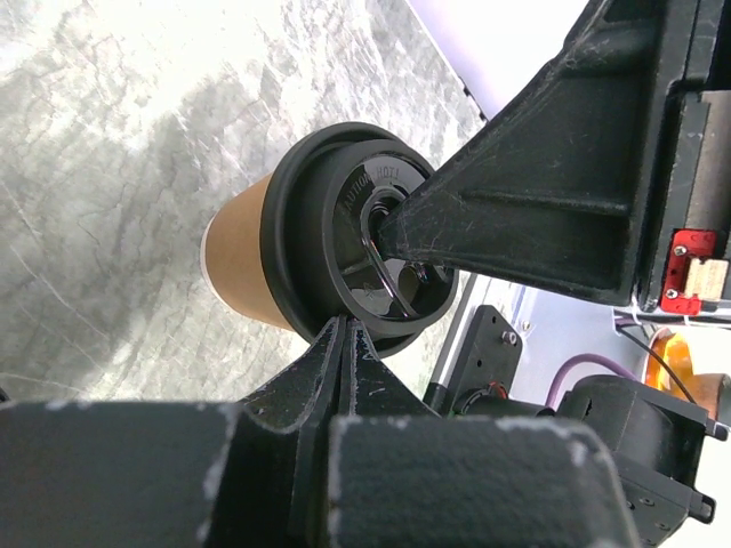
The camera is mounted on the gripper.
* **the point at (297, 252) depth value (cm):** 14.3
* **camera range to the point at (398, 341) (cm):** 16.6
* **depth reading for the point at (208, 395) (cm):** 21.8
* **distance from camera to the point at (545, 133) (cm):** 11.8
* **the point at (61, 321)-the point at (669, 236) closer to camera:** point at (669, 236)
* **distance from camera to the point at (355, 345) (cm):** 11.8
